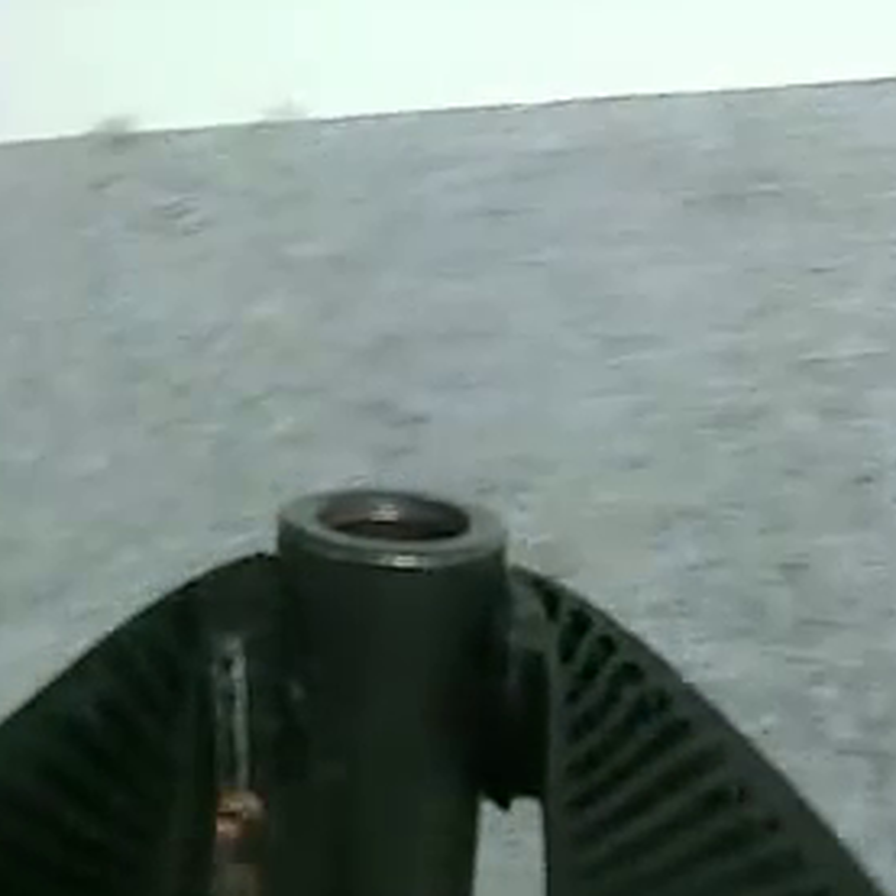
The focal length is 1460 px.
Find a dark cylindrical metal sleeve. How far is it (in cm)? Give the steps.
Position in the image: (376, 758)
Endpoints: (286, 727), (477, 738)
Span in pixels = sqrt((477 - 286)^2 + (738 - 727)^2) = 191 px
Real span: about 1.5 cm
Distance = focal length * real span / span in pixels = 1460 * 1.5 / 191 = 11.5 cm
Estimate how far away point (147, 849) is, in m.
0.091
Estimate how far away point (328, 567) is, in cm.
11.4
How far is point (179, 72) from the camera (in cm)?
47.6
